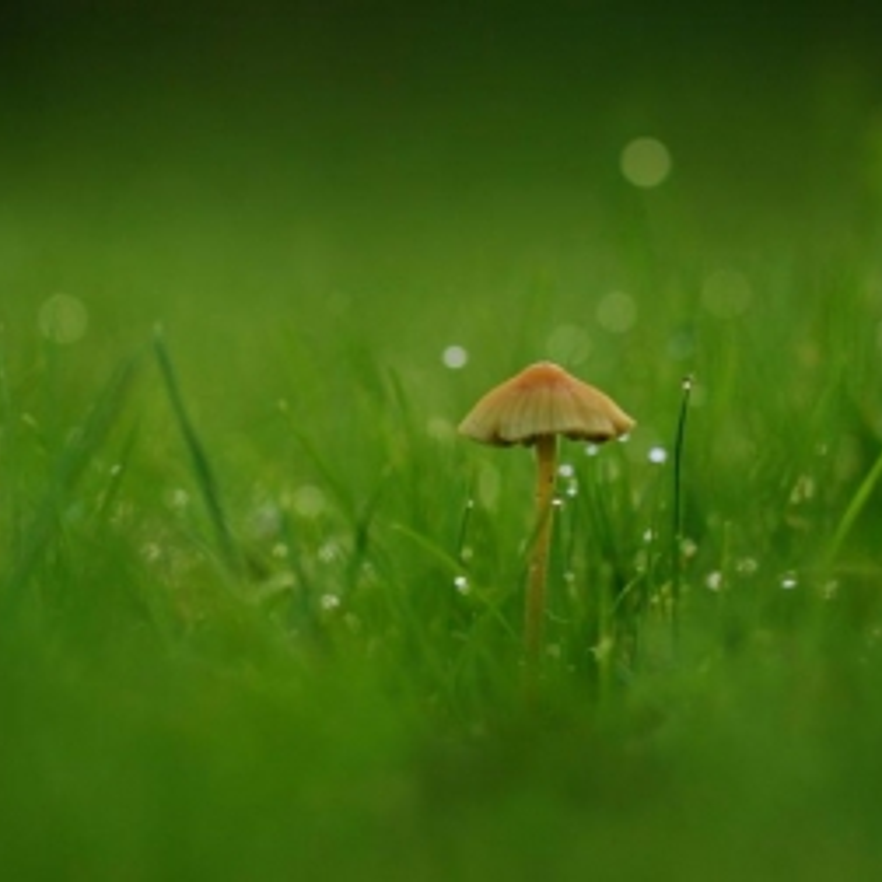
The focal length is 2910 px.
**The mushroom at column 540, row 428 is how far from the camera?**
about 40.1 centimetres

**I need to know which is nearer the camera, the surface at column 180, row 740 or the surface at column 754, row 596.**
the surface at column 180, row 740

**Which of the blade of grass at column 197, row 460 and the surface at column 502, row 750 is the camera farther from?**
the blade of grass at column 197, row 460

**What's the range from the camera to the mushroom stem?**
about 39.4 centimetres

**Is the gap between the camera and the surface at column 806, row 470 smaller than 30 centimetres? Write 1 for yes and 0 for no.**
0

